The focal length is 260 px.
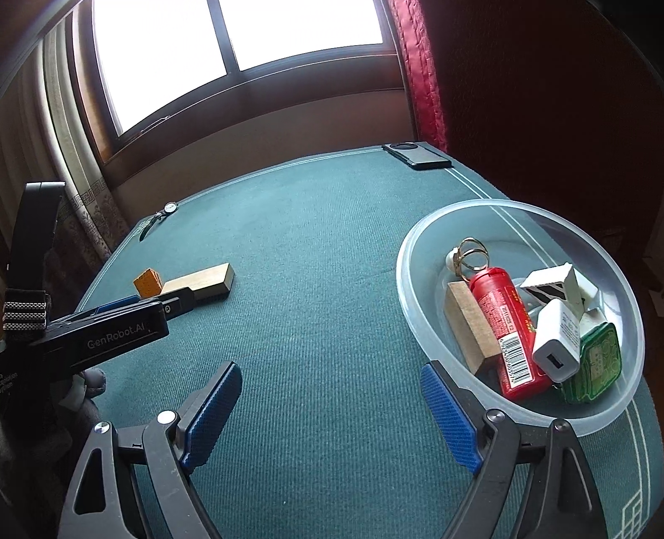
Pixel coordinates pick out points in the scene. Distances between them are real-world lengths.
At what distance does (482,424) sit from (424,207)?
0.887 ft

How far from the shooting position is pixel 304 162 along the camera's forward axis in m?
0.507

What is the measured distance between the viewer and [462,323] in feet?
0.466

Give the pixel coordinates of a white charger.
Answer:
(557, 347)

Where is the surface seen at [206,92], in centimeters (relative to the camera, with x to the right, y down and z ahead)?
(-37.9, -55.5, 58.8)

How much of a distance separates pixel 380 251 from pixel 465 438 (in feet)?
0.640

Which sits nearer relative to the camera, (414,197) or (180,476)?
(180,476)

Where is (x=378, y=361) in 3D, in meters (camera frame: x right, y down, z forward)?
(0.030, 0.060, 0.160)

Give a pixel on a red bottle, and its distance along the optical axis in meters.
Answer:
[504,328], 0.128 meters

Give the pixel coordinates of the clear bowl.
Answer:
(419, 248)

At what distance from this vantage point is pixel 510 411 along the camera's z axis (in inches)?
3.39

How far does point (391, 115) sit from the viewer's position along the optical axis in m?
0.611

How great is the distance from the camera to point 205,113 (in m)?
0.582

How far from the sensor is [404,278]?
164 millimetres

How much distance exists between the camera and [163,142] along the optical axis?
0.610m

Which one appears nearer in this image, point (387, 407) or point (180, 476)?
point (180, 476)

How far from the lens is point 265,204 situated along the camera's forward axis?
0.375 meters

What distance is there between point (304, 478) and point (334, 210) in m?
0.282

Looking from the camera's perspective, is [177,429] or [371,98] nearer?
[177,429]

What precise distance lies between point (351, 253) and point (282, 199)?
0.183 m
